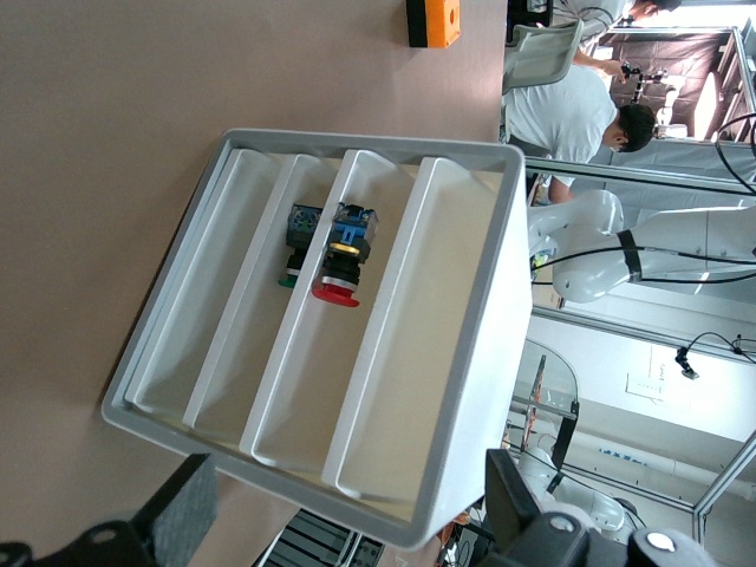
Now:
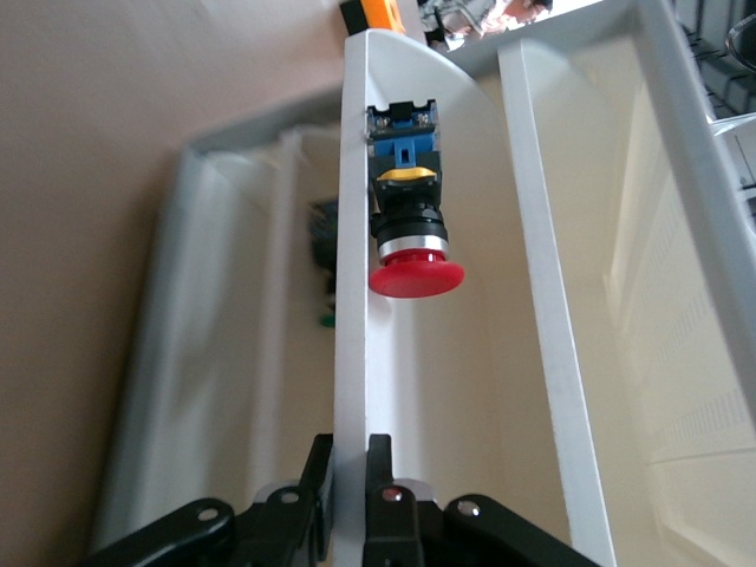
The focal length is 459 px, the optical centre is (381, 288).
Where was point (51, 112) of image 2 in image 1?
[149, 117]
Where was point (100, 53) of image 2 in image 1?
[187, 73]
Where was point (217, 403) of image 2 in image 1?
[207, 311]
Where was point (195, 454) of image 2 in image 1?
[186, 336]
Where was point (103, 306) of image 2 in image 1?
[153, 237]
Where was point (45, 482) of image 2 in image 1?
[104, 327]
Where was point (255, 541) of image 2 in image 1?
on the gripper
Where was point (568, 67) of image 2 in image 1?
[470, 176]
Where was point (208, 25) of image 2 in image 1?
[271, 39]
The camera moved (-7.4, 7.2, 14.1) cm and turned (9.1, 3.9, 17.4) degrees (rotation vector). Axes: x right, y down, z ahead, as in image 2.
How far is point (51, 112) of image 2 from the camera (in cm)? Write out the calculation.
Match in image 1: (149, 117)
Lens distortion: small
Corrected for the turn = (149, 117) rotated by (-9.1, -3.9, -17.4) degrees = (87, 271)
Shift in y = 271 - 112 = 159 px
Pixels from centre = 271 - 288 = -17 px
Depth = (focal length * move down - pixels from centre * move ahead) / shift = (459 * 7.2 - (-17) * 14.1) / 159 = (3304.8 - (-239.7)) / 159 = 3544.5 / 159 = 22.3 cm
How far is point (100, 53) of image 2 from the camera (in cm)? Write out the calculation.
Match in image 1: (187, 73)
Lens distortion: small
Corrected for the turn = (187, 73) rotated by (-9.1, -3.9, -17.4) degrees = (116, 219)
Shift in y = 219 - 53 = 166 px
Pixels from centre = 219 - 288 = -69 px
Depth = (focal length * move down - pixels from centre * move ahead) / shift = (459 * 7.2 - (-69) * 14.1) / 166 = (3304.8 - (-972.9)) / 166 = 4277.7 / 166 = 25.8 cm
